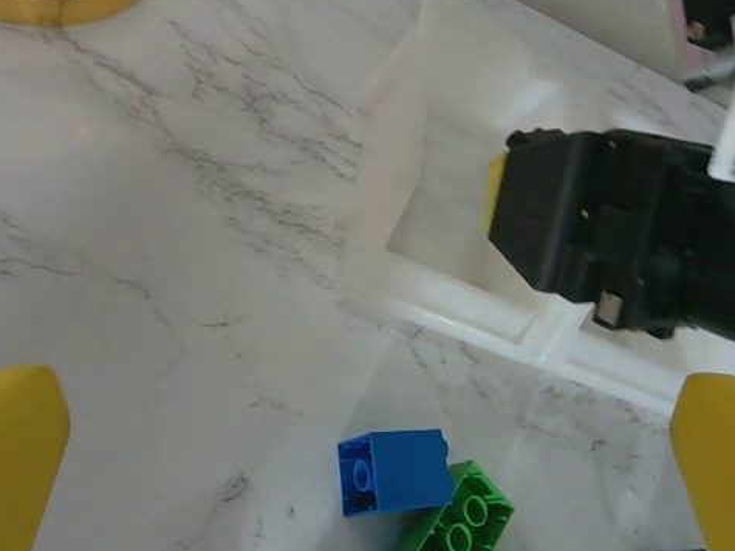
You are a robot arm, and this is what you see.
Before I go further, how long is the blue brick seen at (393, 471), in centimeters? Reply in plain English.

4.8 centimetres end to end.

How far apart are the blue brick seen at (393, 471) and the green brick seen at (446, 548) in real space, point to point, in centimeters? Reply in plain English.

About 4.6 centimetres, straight-line.

